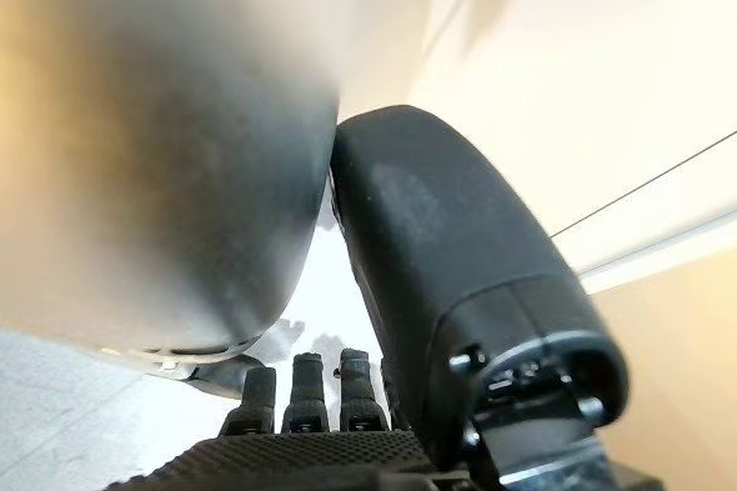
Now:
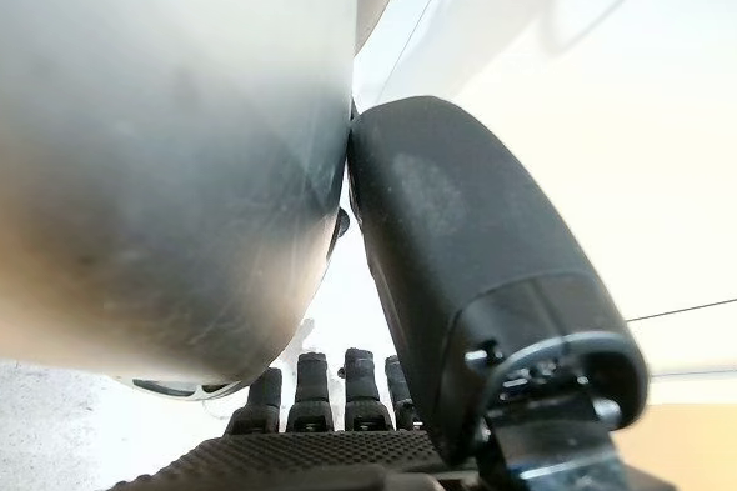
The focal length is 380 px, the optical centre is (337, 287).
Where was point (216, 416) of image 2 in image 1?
hidden
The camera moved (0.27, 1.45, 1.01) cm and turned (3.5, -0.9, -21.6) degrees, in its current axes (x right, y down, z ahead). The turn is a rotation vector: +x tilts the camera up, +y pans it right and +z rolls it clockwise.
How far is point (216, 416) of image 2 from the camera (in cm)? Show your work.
Same point in image 1: hidden, so can't triangulate
Depth ≈ 68.1 cm
